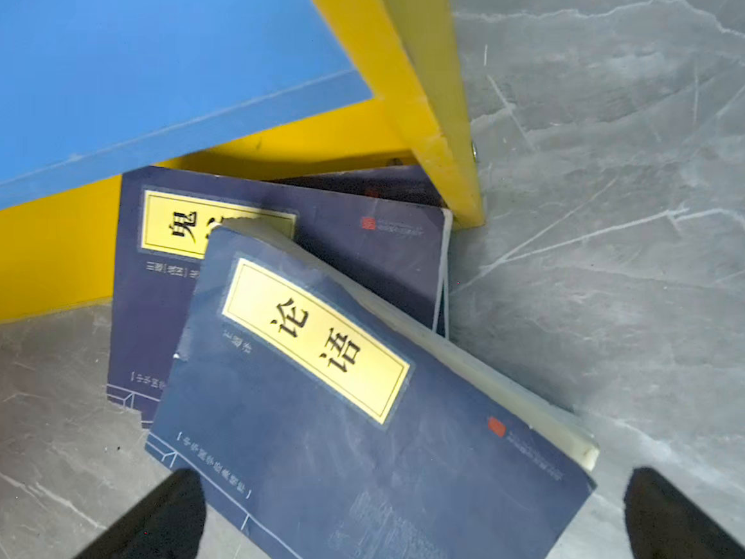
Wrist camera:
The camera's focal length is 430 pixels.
Given the navy book at (394, 470) and the blue board at (123, 36), the object closer to the gripper's fingertips is the navy book.
toward the yellow label at (269, 304), the camera-relative depth direction for the blue board at (123, 36): farther
The side of the image the blue board at (123, 36) must move toward to reach the yellow label at (269, 304) is the right.
